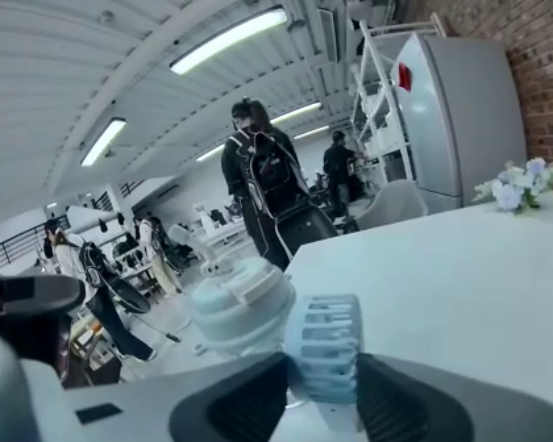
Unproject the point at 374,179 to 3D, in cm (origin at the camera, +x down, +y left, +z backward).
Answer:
(-66.9, -144.2, -276.7)

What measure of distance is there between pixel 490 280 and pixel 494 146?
1023 mm

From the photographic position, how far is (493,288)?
0.558 feet

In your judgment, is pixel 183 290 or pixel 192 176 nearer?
pixel 183 290

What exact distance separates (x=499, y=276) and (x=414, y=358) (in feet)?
0.688

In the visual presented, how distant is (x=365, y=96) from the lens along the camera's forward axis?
205.7 cm

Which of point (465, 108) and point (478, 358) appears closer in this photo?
point (478, 358)

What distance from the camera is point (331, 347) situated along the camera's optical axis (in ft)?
0.281

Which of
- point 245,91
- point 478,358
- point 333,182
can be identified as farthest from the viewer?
point 245,91

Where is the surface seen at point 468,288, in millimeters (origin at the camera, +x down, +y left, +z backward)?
(93, -283, -198)

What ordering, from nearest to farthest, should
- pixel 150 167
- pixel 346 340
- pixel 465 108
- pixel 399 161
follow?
pixel 346 340 → pixel 465 108 → pixel 399 161 → pixel 150 167

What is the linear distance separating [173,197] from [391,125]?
534.9 centimetres

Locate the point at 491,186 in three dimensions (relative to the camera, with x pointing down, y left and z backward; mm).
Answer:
(-131, -588, -364)

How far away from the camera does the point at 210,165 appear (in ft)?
16.260

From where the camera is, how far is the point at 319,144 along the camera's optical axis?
14.706ft

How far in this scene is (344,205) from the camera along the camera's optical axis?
2.839 metres

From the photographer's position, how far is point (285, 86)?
12.222ft

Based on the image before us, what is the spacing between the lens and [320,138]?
176.00 inches

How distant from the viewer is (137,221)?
3.347 metres

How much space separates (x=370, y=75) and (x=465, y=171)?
5.424ft

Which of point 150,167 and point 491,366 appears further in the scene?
point 150,167

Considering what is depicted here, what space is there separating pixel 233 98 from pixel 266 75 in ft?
2.585

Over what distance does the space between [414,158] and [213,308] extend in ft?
5.102
